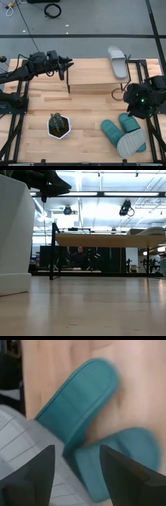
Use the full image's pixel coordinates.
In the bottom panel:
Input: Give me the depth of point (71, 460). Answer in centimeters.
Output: 25.5 centimeters.
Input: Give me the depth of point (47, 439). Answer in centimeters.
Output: 22.8 centimeters.
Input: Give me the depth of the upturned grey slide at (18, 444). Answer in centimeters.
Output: 21.4 centimeters.
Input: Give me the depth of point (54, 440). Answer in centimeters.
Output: 24.0 centimeters.
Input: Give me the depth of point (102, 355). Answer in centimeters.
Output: 30.5 centimeters.
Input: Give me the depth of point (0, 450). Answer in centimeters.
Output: 23.1 centimeters.
